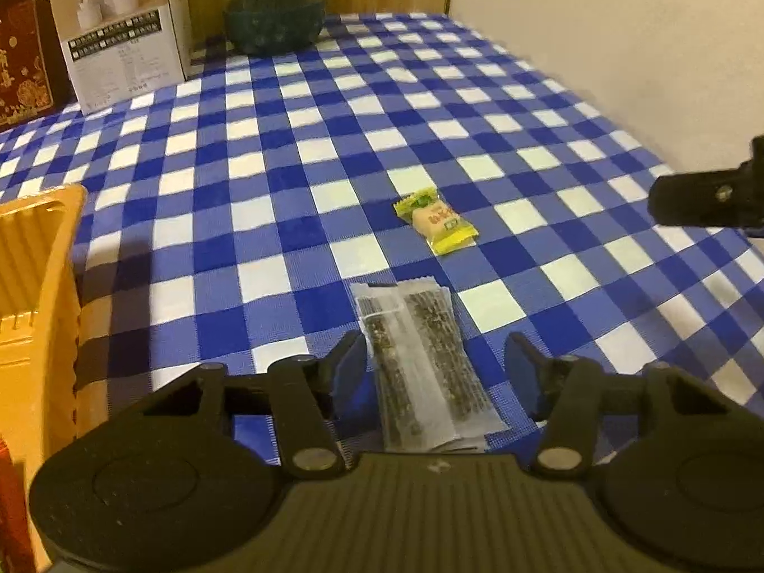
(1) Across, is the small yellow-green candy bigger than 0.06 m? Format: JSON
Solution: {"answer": false}
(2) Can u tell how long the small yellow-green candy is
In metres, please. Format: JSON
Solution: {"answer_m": 0.048}
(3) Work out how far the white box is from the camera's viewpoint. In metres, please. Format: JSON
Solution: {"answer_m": 0.276}
